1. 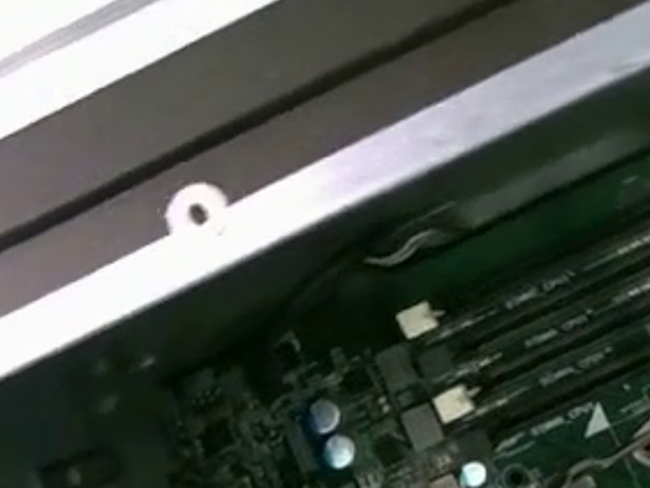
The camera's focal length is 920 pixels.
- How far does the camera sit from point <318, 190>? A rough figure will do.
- 78 millimetres.
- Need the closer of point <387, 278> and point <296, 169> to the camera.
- Point <296, 169>.
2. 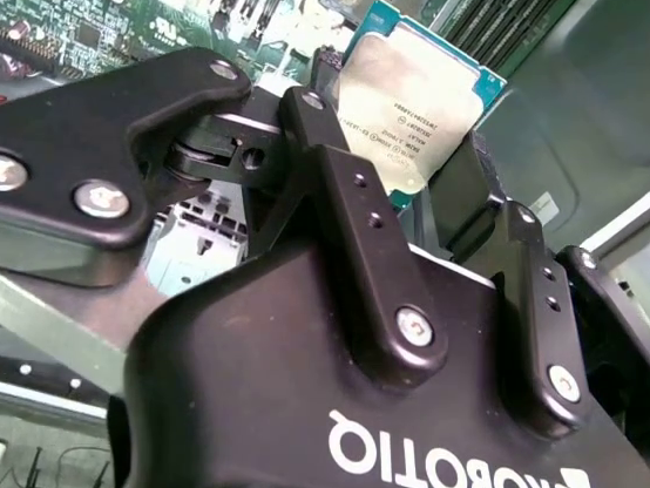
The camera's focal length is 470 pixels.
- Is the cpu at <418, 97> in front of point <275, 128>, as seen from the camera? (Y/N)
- N.
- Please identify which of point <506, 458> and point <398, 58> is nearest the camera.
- Point <506, 458>.
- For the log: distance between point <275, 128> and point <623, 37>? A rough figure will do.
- 192 millimetres.
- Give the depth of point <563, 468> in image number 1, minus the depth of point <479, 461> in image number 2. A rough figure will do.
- 153 millimetres.
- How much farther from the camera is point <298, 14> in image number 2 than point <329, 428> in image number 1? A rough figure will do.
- 36 millimetres.
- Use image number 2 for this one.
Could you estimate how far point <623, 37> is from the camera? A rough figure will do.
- 205 millimetres.
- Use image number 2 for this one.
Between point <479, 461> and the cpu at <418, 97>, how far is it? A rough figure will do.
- 98 millimetres.
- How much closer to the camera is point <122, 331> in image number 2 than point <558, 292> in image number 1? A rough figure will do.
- 153 millimetres.
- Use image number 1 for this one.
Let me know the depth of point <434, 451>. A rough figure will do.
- 220 millimetres.
